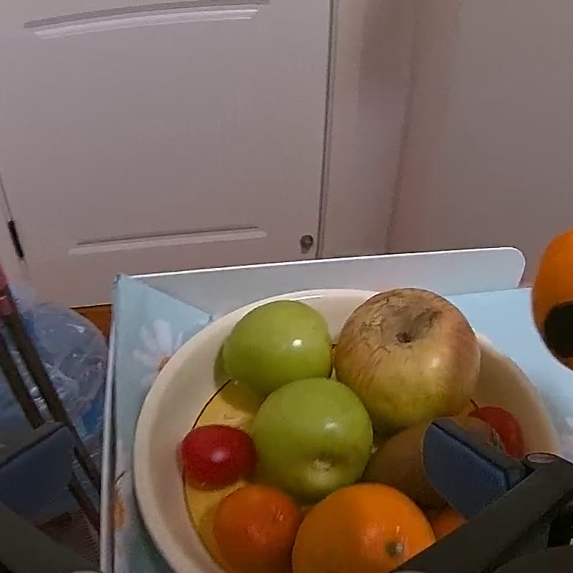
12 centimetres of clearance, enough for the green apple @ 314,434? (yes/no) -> yes
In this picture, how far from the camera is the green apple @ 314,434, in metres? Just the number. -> 0.219
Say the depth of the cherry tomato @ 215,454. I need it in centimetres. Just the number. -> 24.1
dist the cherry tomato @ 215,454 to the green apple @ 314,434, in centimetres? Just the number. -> 4.9
